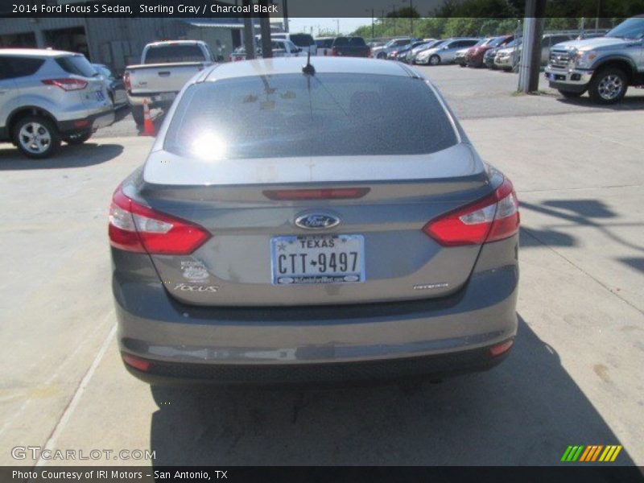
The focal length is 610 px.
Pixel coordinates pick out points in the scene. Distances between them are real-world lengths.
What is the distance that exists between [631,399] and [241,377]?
2019mm

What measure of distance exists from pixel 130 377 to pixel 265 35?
12.7 m

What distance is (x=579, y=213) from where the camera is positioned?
612 centimetres

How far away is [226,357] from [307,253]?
1.73 ft

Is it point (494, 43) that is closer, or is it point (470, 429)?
point (470, 429)

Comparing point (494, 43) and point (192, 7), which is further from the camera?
point (192, 7)

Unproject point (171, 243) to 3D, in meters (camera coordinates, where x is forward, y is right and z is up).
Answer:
(2.46, -0.60, -0.01)

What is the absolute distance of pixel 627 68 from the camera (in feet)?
46.4

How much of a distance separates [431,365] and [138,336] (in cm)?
121

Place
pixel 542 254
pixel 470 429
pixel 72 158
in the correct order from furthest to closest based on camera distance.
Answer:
1. pixel 72 158
2. pixel 542 254
3. pixel 470 429

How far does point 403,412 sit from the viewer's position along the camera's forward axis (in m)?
3.11

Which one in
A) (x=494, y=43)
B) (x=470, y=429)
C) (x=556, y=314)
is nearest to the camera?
(x=470, y=429)

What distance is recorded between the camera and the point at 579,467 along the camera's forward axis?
271 centimetres

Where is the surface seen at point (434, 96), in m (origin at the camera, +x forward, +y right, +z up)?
(3.35, 0.61, 0.79)

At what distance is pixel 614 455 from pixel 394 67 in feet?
8.00

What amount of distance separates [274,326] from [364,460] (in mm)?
838

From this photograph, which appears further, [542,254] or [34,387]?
[542,254]

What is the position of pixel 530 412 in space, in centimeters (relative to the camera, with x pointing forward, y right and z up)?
(306, 104, -85)

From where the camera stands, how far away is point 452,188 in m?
2.49

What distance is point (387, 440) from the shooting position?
2.90 m

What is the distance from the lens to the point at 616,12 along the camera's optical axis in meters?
47.5

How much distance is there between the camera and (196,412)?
315 cm

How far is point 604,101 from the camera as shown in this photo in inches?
565
